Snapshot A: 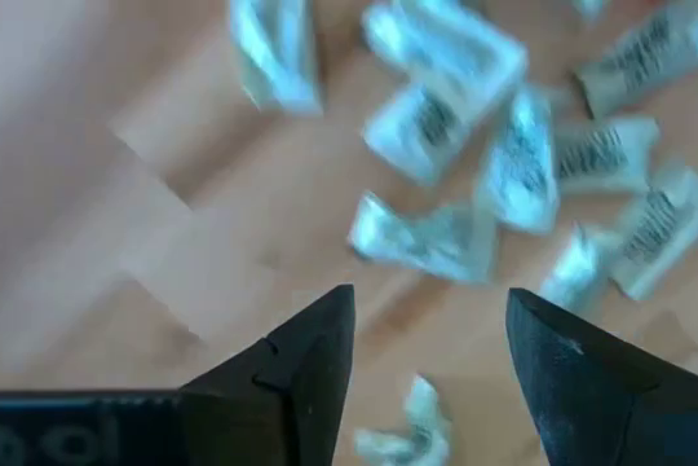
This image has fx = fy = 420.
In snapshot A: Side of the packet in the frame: right.
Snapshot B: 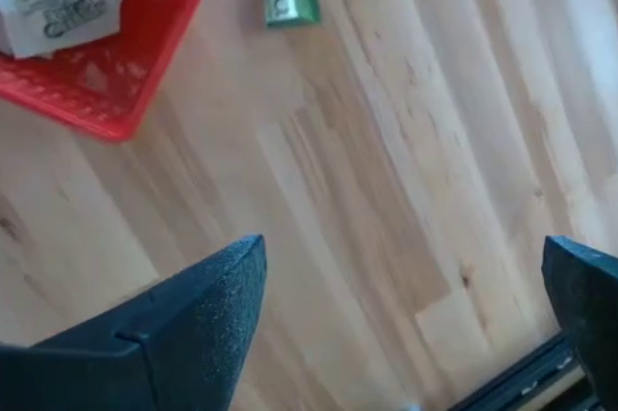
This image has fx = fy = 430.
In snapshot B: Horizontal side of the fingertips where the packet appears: left
